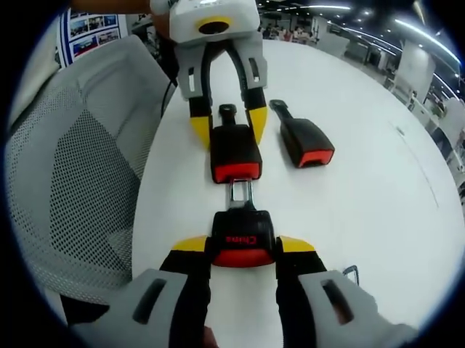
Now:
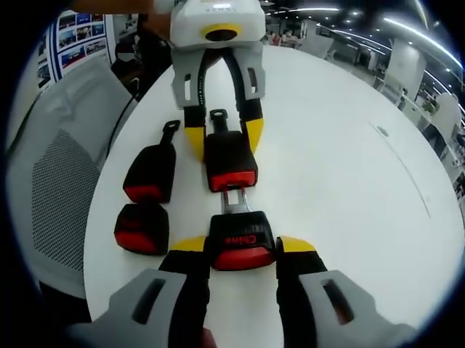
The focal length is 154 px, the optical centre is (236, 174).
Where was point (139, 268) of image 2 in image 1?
hidden
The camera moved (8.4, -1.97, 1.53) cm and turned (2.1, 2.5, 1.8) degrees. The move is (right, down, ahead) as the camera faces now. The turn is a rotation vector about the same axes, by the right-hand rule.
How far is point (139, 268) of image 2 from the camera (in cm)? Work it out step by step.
Match in image 1: hidden, so can't triangulate
Depth ~ 11.2 cm
